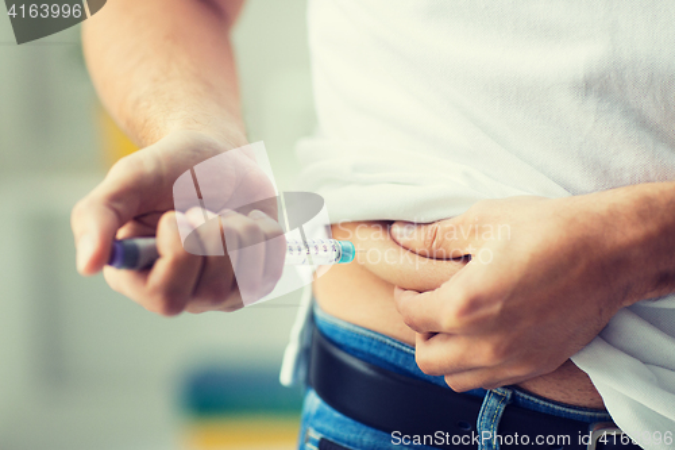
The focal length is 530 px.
The camera depth at the syringe is 33 cm.
The actual length of the syringe is close to 15 cm.
